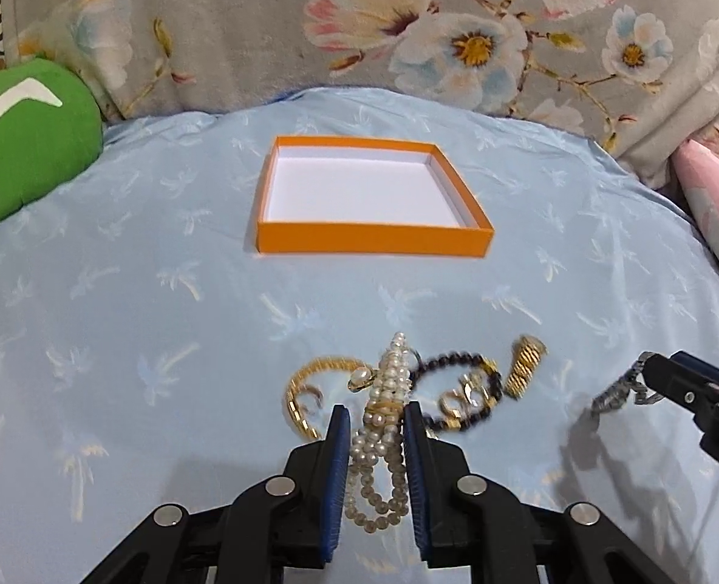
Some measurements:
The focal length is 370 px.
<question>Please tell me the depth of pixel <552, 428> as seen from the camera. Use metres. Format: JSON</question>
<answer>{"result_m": 0.203}</answer>
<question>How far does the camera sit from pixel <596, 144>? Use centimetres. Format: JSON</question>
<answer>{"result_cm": 58.5}</answer>
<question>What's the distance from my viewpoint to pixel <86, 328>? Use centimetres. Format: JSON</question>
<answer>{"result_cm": 22.2}</answer>
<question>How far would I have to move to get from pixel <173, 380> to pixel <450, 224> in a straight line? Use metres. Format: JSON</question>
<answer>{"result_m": 0.293}</answer>
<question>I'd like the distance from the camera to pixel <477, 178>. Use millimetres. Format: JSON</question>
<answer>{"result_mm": 459}</answer>
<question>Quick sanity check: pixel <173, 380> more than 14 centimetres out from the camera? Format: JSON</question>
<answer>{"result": true}</answer>
